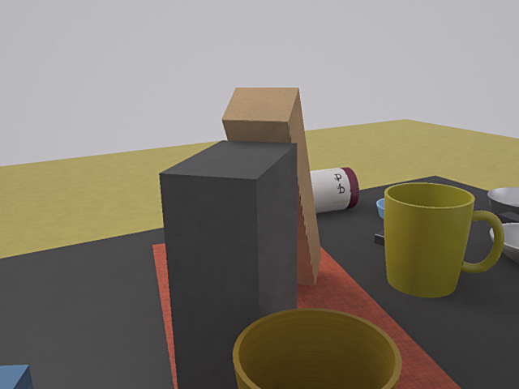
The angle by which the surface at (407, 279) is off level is 83 degrees.
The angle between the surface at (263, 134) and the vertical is 31 degrees.
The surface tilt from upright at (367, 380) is 8 degrees.
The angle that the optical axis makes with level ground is 17 degrees.
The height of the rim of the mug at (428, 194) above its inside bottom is 9.3 centimeters.
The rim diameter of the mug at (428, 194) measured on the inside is 8.4 centimeters.
